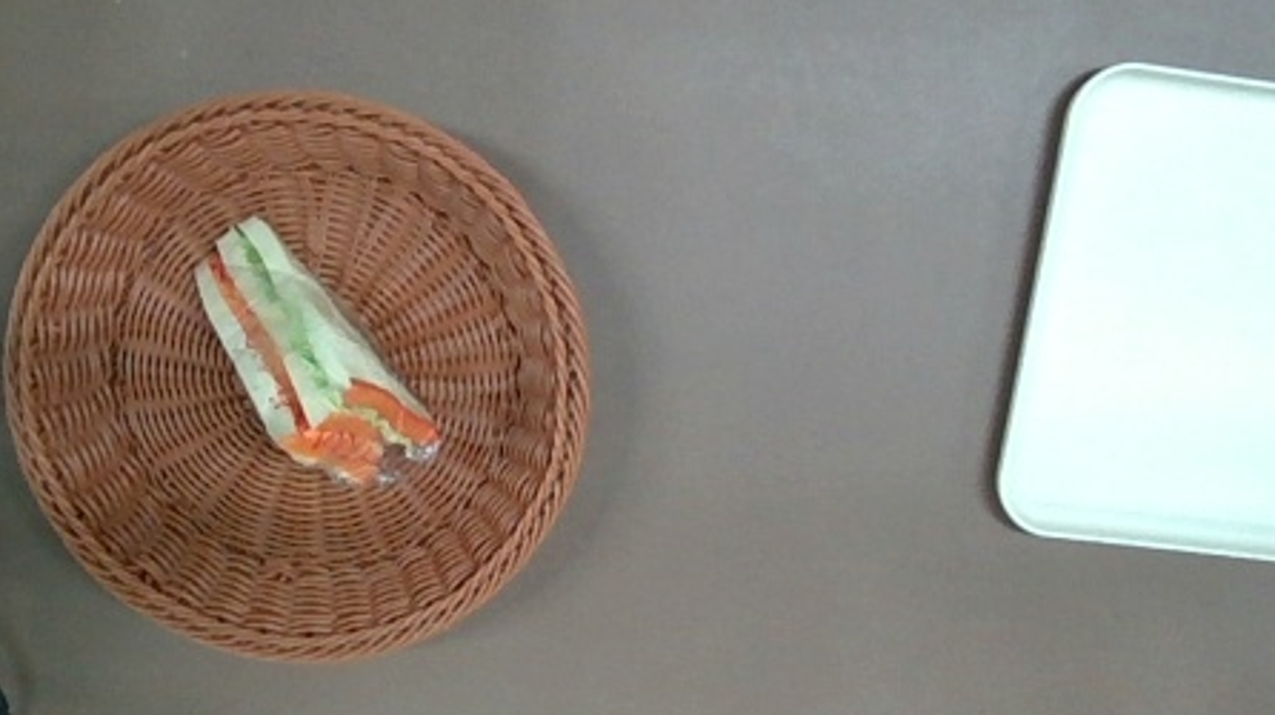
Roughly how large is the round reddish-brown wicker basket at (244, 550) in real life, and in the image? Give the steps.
Actual size ~ 29.2 cm
Opposite edges: (7, 376), (587, 376)
Apparent size = 587 - 7 = 580 px
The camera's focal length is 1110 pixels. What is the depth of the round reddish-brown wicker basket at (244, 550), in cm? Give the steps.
Depth = focal length * actual size / apparent size = 1110 * 29.2 / 580 = 55.9 cm
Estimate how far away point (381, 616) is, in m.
0.590
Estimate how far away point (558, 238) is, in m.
0.609
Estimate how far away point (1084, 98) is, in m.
0.606
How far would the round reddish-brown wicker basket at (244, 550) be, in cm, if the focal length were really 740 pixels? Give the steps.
Depth = focal length * actual size / apparent size = 740 * 29.2 / 580 = 37.3 cm
